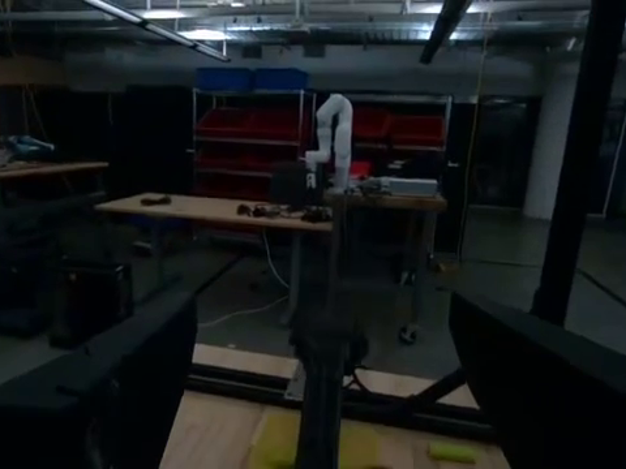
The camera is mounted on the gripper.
Q: Tell me if the point at <354, 240> is beyond 2 metres from the camera. Write 1 for yes and 0 for no.
A: 1
Q: Would you say the point at <124, 274> or the point at <402, 334> is farther from the camera?
A: The point at <402, 334> is the farther one.
Q: Quick one: depth of the point at <241, 292>? A rough figure will do.
A: Its depth is about 3.4 metres.
Q: How far are the point at <124, 274> and the point at <334, 278> from each other? A rough figure will do.
A: My estimate is 1.3 metres.
